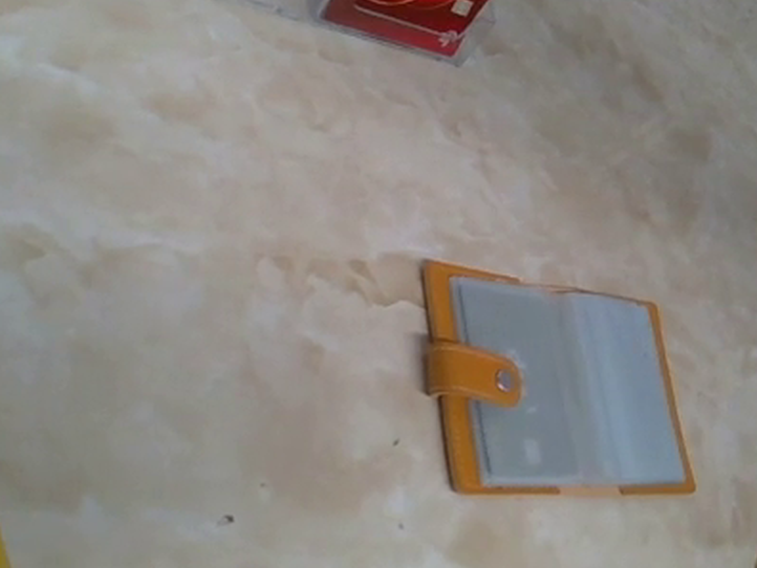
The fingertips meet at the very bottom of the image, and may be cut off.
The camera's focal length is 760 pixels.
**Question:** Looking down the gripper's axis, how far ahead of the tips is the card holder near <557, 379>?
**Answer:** 22.5 cm

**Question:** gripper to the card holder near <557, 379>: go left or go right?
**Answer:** right

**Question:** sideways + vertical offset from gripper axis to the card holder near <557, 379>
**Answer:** right: 8.2 cm; down: 12.1 cm

